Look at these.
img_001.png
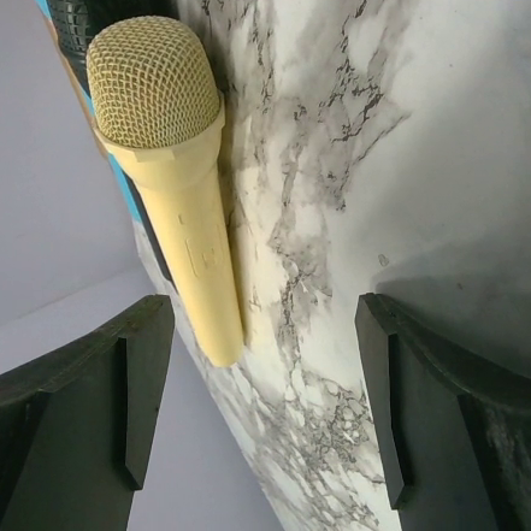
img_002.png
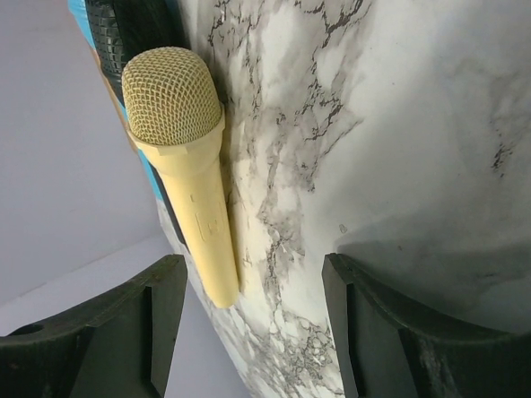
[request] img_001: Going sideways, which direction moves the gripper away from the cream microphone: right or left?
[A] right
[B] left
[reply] [A]
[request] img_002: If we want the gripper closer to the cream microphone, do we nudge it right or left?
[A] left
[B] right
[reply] [A]
